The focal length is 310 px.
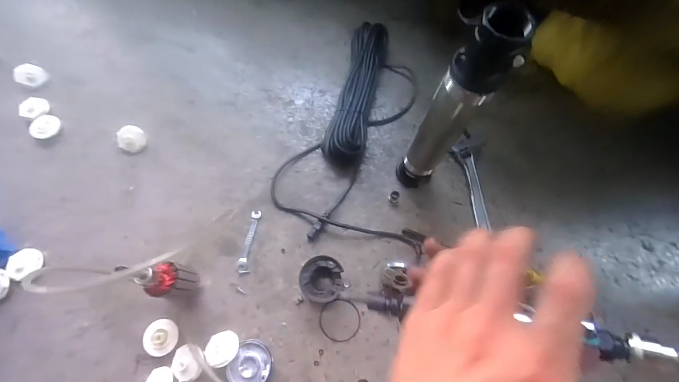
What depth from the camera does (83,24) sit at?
810 mm

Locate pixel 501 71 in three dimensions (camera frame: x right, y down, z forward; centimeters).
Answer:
(18.8, -13.9, 35.6)

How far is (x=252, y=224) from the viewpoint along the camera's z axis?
0.607m

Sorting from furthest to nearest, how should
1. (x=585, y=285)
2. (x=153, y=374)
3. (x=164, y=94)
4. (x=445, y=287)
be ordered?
(x=164, y=94)
(x=153, y=374)
(x=445, y=287)
(x=585, y=285)

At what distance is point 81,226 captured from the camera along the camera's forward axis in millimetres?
604

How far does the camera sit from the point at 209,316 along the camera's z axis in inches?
21.47

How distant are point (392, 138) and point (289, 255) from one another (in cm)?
34.6

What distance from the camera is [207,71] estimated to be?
748 millimetres

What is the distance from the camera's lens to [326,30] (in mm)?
825

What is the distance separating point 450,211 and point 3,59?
1.121 meters

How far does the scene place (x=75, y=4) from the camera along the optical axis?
0.833 metres

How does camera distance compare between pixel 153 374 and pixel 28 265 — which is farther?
pixel 28 265

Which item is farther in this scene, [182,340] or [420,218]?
[420,218]

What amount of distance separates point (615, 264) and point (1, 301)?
1.152 metres

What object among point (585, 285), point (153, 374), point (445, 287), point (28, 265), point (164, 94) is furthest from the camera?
point (164, 94)

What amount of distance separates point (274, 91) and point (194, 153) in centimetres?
23.4

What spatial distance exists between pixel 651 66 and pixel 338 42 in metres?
0.689

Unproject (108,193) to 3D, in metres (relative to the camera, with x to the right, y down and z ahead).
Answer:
(-0.477, 0.005, 0.631)

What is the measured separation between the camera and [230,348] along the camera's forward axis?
51.3cm

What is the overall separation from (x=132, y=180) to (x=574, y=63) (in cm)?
116.8

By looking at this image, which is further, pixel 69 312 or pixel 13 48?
pixel 13 48

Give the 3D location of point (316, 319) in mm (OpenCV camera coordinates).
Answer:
(-42, 232, 552)

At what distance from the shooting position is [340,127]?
645 mm
